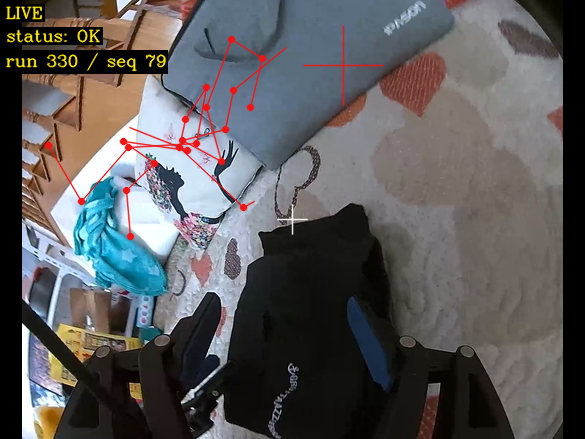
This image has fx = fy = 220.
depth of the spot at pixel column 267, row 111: 298 mm.
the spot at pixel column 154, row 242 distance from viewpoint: 674 mm.
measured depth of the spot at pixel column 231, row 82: 282 mm.
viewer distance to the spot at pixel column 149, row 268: 660 mm.
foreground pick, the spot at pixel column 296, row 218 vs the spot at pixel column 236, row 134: The spot at pixel column 296, row 218.
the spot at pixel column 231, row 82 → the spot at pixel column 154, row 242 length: 624 mm.
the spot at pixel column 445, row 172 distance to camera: 135 mm.
